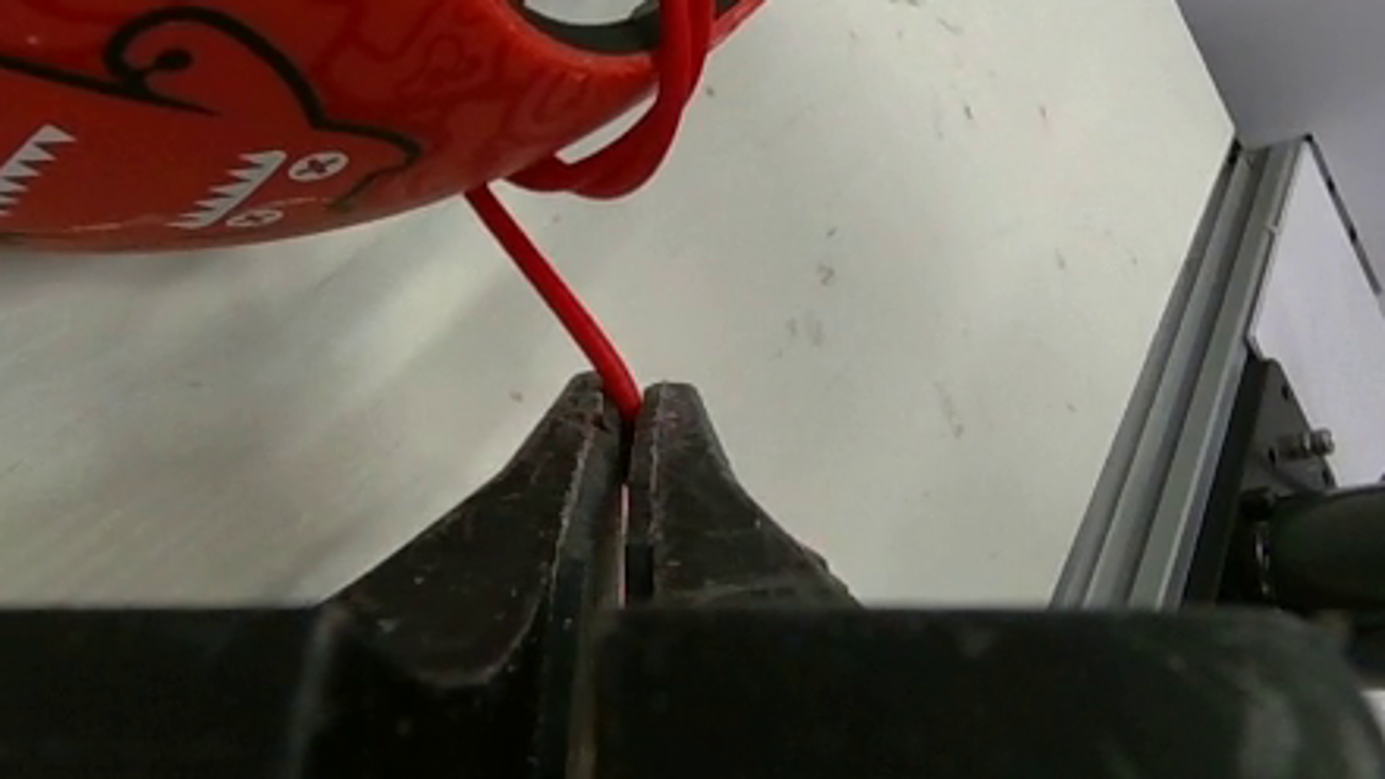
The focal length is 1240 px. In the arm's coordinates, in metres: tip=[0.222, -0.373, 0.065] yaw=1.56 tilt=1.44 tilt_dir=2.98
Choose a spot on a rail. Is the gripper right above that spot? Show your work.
Rail: at (1207, 384)
Where the gripper would land: (404, 487)
Gap right in the image: about 0.318 m
Gap up in the image: about 0.111 m
Image right, in the arm's axes = (cos(yaw), sin(yaw)) = (cos(1.56), sin(1.56)) = (0.011, 1.000)
Image up, in the arm's axes = (-sin(yaw), cos(yaw)) = (-1.000, 0.011)
Move = gap right * image right + gap up * image up = 0.318 * (0.011, 1.000) + 0.111 * (-1.000, 0.011) = (-0.108, 0.319) m
Goal = tip + move = (0.222, -0.373) + (-0.108, 0.319) = (0.114, -0.054) m
Length of the move = sqrt((-0.108)^2 + 0.319^2) = 0.337 m
Lined up (within 0.02 m)? 0.337 >= 0.02, so no
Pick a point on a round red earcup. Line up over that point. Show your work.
Round red earcup: at (108, 102)
Where the gripper would land: (404, 487)
Gap right in the image: about -0.073 m
Gap up in the image: about -0.002 m
Image right, in the arm's axes = (cos(yaw), sin(yaw)) = (cos(1.56), sin(1.56)) = (0.011, 1.000)
Image up, in the arm's axes = (-sin(yaw), cos(yaw)) = (-1.000, 0.011)
Move = gap right * image right + gap up * image up = -0.073 * (0.011, 1.000) + (-0.002) * (-1.000, 0.011) = (0.001, -0.073) m
Goal = tip + move = (0.222, -0.373) + (0.001, -0.073) = (0.223, -0.446) m
Length of the move = sqrt(0.001^2 + (-0.073)^2) = 0.073 m
Already lined up (within 0.02 m)? 0.073 >= 0.02, so no
